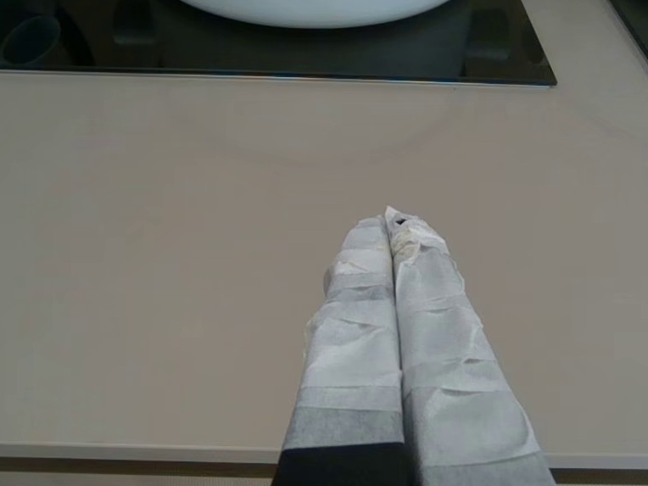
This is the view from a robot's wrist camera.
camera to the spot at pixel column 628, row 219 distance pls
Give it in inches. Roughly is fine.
12 in from the camera.
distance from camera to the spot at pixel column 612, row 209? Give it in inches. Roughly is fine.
Roughly 12 in from the viewpoint.
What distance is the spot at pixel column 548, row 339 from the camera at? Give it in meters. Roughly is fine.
Looks like 0.25 m.
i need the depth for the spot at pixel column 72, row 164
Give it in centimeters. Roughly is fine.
Estimated at 34 cm.
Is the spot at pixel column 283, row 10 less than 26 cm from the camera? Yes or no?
no
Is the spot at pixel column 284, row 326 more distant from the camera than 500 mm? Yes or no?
no
